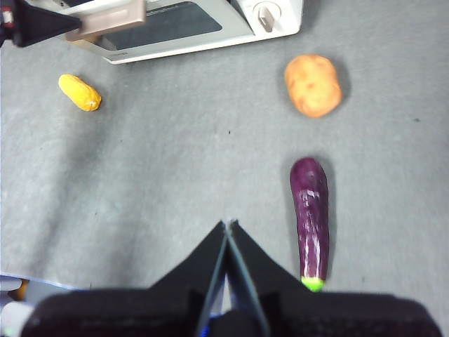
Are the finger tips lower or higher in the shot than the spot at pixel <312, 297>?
In the shot, the finger tips appear higher than the spot at pixel <312, 297>.
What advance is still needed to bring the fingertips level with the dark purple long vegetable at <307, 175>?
23.0 cm along the approach axis.
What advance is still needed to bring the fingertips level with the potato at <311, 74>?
29.4 cm along the approach axis.
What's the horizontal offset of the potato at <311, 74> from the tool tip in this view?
Approximately 10.1 cm to the right.
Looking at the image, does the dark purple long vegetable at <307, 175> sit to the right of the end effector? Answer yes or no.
Yes
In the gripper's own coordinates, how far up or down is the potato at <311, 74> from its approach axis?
The TCP, moving up or down in the end effector's frame to center on the potato at <311, 74>, needs to go 3.8 cm up.
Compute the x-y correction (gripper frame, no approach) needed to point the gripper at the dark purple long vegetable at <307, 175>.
Go 9.2 cm to the right and 7.2 cm down.
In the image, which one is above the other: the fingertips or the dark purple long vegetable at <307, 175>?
In the image, the dark purple long vegetable at <307, 175> is above the fingertips.
